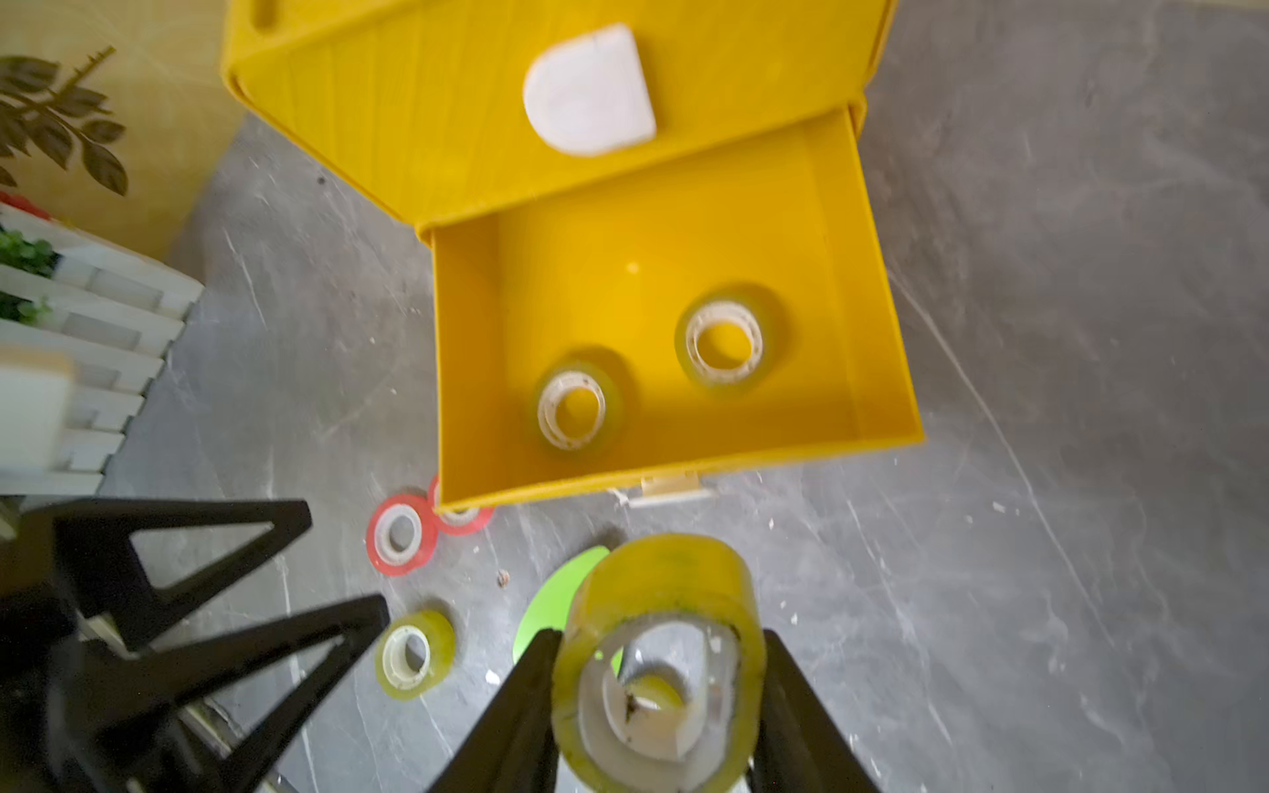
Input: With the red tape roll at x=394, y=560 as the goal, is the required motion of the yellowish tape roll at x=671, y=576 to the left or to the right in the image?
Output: Left
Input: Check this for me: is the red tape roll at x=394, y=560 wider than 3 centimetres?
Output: Yes
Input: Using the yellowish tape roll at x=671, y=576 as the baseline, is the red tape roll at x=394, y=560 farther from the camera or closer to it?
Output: Farther
